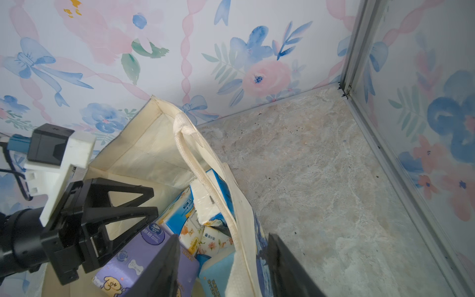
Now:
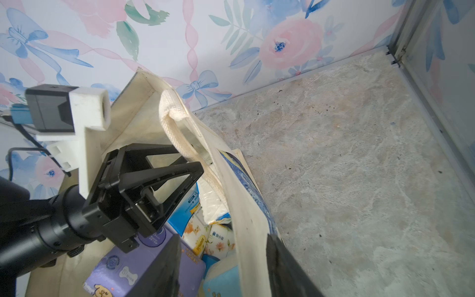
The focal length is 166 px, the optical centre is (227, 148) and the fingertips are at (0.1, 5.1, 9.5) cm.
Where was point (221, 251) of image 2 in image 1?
[213, 249]
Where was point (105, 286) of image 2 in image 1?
[114, 277]
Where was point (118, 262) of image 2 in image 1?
[127, 256]
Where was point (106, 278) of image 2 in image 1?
[116, 268]
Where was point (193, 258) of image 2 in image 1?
[188, 256]
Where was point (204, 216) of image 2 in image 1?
[199, 218]
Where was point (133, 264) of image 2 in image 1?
[138, 258]
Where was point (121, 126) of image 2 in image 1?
[133, 139]
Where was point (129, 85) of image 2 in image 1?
[143, 108]
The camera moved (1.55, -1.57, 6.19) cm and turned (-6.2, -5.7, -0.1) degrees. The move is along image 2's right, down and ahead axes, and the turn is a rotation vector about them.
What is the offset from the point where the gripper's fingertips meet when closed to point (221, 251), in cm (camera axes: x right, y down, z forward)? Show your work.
Same point in image 1: (213, 249)
Lens distortion: small
Without the rotation = (213, 249) rotated by (6.2, 5.7, 0.1) degrees = (230, 226)
Shift in y = 226 - 251 = -25 px
Pixels from centre = 226 - 148 = 78 px
Depth = (focal length × move down - pixels from centre × move ahead) / shift = (166 × (-1.57) - 78 × 6.19) / (-25) = (-260.62 - 482.82) / (-25) = -743.44 / (-25) = 29.7 cm
Right of the camera ≈ -0.9 cm
Down from the camera ≈ 17.0 cm
From the fingertips = (right, down, depth) - fingertips = (-0.9, 17.0, 29.7) - (0.1, 5.1, 9.5) = (-1.0, 11.9, 20.2) cm
Between the fingers? no
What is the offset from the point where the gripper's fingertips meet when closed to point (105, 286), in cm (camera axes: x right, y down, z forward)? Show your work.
Same point in image 1: (114, 277)
Lens distortion: small
Without the rotation = (114, 277) rotated by (6.2, 5.7, 0.1) degrees = (143, 244)
Shift in y = 244 - 286 = -42 px
Pixels from centre = 244 - 148 = 96 px
Depth = (focal length × move down - pixels from centre × move ahead) / shift = (166 × (-1.57) - 96 × 6.19) / (-42) = (-260.62 - 594.24) / (-42) = -854.86 / (-42) = 20.4 cm
Right of the camera ≈ -15.0 cm
Down from the camera ≈ 15.9 cm
From the fingertips = (right, down, depth) - fingertips = (-15.0, 15.9, 20.4) - (0.1, 5.1, 9.5) = (-15.1, 10.8, 10.9) cm
Between the fingers? no
